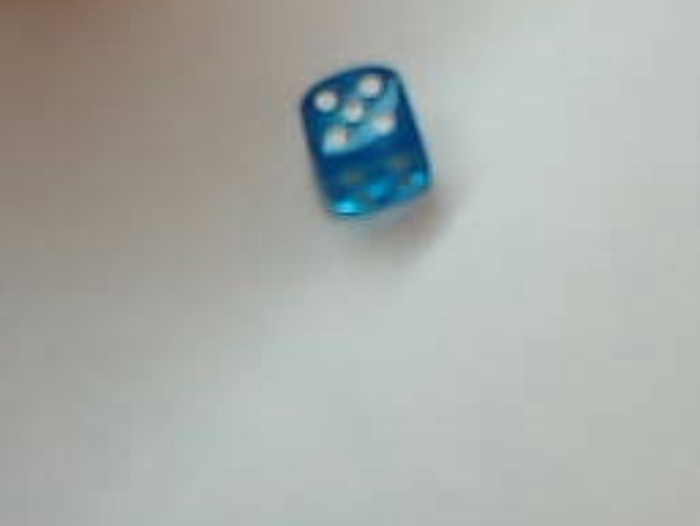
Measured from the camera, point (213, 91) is 5.8 inches away.
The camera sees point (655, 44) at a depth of 5.4 inches.
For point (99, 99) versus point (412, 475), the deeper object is point (99, 99).
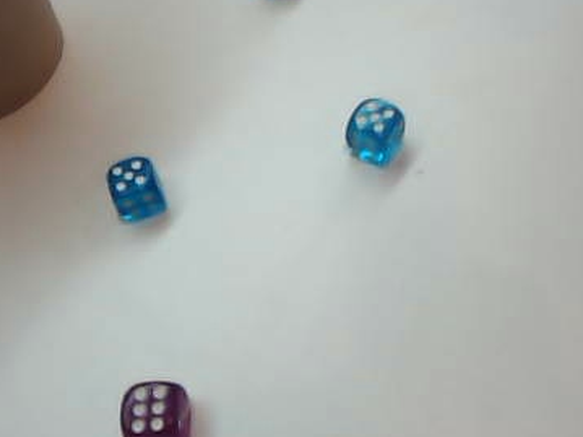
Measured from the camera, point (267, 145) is 7.7 inches away.
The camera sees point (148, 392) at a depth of 6.0 inches.
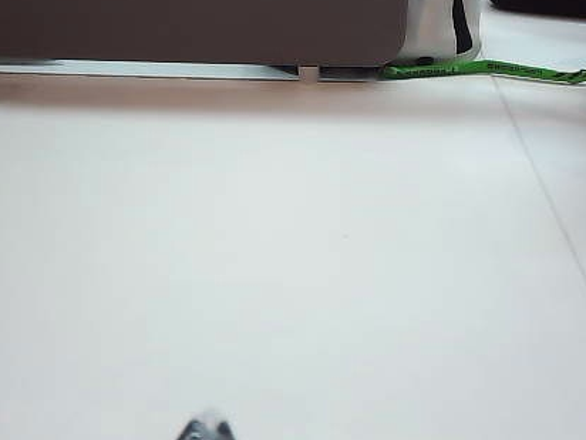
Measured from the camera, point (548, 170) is 20.5 inches away.
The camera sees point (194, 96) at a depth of 26.6 inches.
